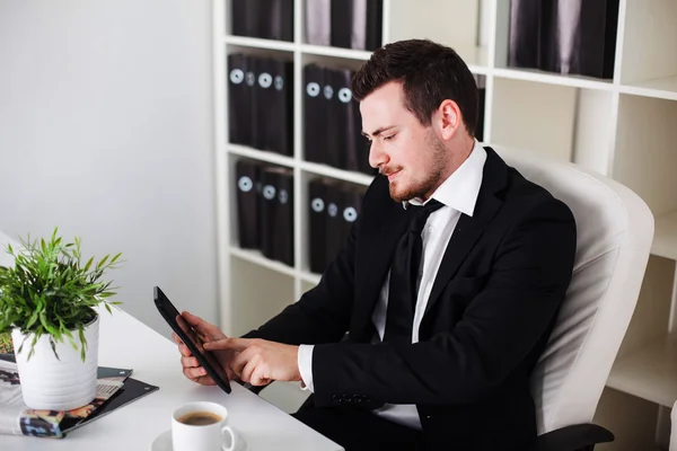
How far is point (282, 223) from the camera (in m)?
3.041
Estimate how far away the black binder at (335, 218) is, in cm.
289.8
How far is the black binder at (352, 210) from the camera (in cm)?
284.8
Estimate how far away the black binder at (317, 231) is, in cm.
295.5
